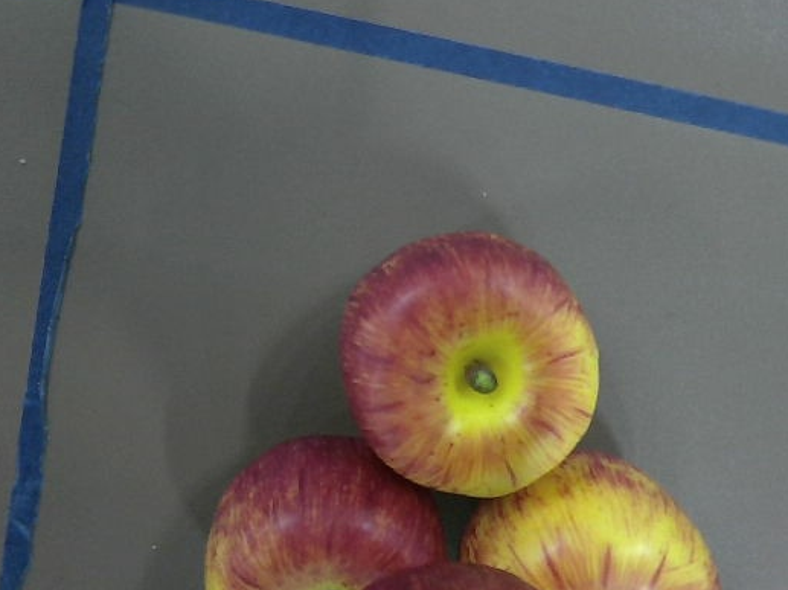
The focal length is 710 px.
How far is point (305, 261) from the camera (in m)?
0.228
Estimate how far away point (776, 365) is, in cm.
23.7
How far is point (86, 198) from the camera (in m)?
0.224
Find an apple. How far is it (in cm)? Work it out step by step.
Location: (471, 351)
Endpoints: (408, 244), (527, 482)
Size in pixels = sqrt((527 - 408)^2 + (482 - 244)^2) = 266 px
True size: about 6.8 cm
Distance = focal length * true size / size in pixels = 710 * 6.8 / 266 = 18.2 cm
